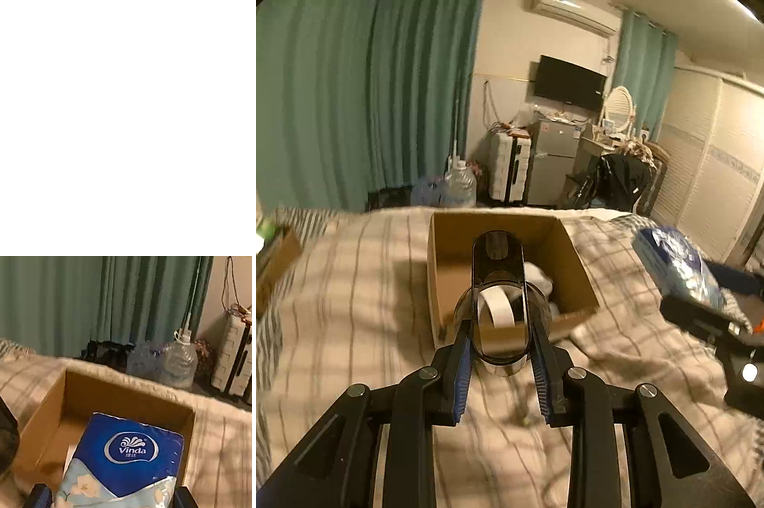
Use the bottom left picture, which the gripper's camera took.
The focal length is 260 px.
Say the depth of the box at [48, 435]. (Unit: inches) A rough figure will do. About 16 inches from the camera.
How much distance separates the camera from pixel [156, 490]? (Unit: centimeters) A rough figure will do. Close to 10 centimeters.
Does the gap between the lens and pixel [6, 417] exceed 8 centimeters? Yes
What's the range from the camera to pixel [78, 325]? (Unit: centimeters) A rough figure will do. I'd say 204 centimeters.
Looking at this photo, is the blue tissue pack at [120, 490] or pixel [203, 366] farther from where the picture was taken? Pixel [203, 366], it's more distant.
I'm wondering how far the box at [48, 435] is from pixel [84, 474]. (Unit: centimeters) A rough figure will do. Close to 33 centimeters.
